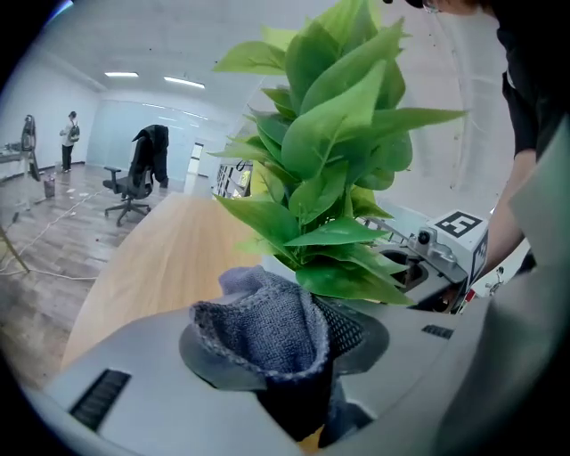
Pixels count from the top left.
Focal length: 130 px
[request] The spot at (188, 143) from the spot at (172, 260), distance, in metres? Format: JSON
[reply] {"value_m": 5.416}
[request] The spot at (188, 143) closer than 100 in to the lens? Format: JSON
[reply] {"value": false}
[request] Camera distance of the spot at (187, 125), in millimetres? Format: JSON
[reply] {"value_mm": 3305}
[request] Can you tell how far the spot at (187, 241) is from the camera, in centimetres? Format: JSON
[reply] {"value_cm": 23.8}
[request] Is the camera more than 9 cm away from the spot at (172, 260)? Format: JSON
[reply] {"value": true}
